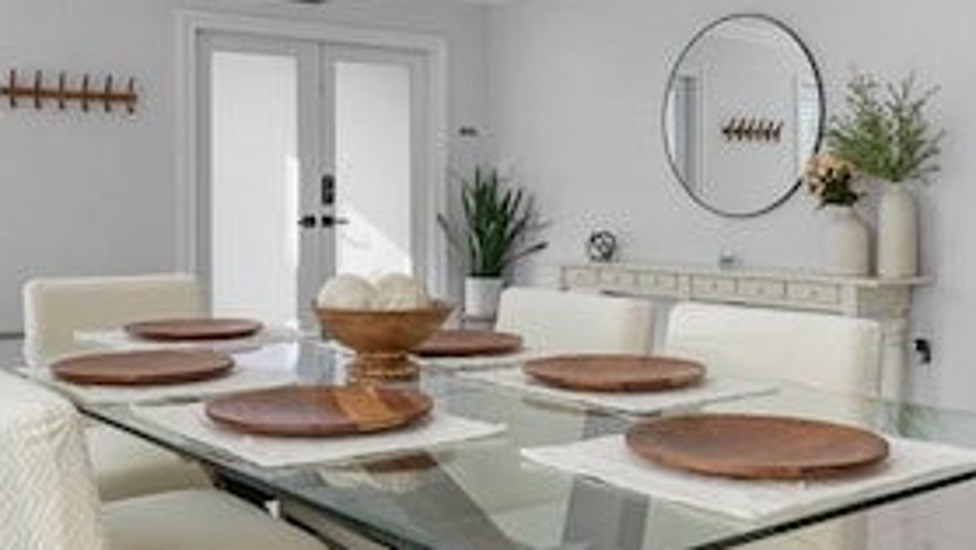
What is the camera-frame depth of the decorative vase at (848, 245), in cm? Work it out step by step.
Opposite edges: (847, 206), (851, 277)
Physical size across the view ≈ 27.4 cm
Size in the image = sqrt((851 - 847)^2 + (277 - 206)^2) = 71 px
Focal length ≈ 1230 px
Distance = focal length * physical size / size in the image = 1230 * 27.4 / 71 = 474.7 cm
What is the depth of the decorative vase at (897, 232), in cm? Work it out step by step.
Opposite edges: (897, 183), (897, 281)
Physical size across the view ≈ 37.1 cm
Size in the image = 281 - 183 = 98 px
Distance = focal length * physical size / size in the image = 1230 * 37.1 / 98 = 465.6 cm
